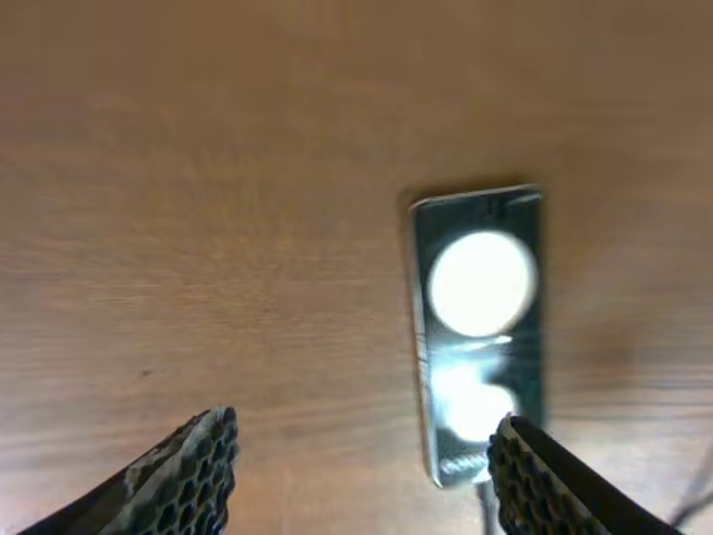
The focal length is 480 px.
For the fingers to line up with the phone located at (482, 335), the hand should shift 6 centimetres right.
Measured along the approach axis, the fingertips are short of the phone located at (482, 335) by 14 centimetres.
